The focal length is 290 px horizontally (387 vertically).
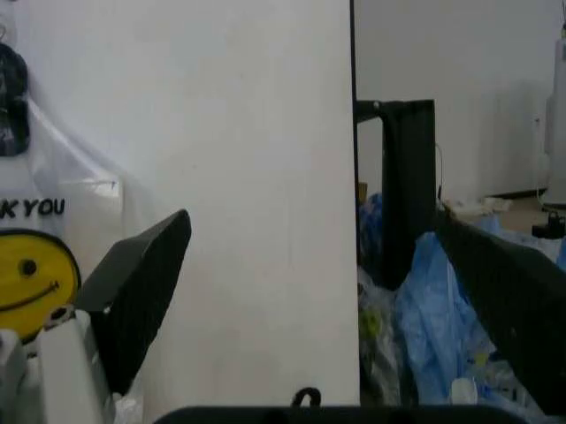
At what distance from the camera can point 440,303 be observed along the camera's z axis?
2.117ft

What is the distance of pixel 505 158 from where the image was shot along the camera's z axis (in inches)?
110.81

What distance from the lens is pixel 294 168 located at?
48.2 cm

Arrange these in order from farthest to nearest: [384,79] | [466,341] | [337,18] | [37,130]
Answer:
1. [384,79]
2. [466,341]
3. [337,18]
4. [37,130]

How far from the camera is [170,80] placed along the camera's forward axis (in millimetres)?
432

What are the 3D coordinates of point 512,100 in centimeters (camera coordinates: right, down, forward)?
(227.8, -83.3, 279.1)

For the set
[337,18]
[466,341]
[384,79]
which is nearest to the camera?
[337,18]

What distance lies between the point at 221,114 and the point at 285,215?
0.524ft

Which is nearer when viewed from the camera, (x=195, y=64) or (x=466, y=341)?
(x=195, y=64)

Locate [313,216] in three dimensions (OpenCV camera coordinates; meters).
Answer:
(0.057, 0.004, 0.496)

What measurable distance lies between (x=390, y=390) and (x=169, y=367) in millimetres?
505

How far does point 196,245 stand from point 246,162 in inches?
4.99

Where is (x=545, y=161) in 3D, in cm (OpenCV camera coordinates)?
(254.4, -37.7, 273.3)

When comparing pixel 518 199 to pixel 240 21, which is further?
pixel 518 199

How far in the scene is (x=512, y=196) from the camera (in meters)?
2.81

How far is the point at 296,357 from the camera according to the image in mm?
514

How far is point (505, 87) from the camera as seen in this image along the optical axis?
2774 mm

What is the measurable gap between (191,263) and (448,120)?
2931 millimetres

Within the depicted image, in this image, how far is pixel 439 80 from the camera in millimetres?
2657

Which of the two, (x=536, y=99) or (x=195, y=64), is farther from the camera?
(x=536, y=99)

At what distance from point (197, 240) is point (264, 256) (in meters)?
0.11

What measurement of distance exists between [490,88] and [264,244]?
320.6 cm

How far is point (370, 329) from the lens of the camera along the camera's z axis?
714 mm
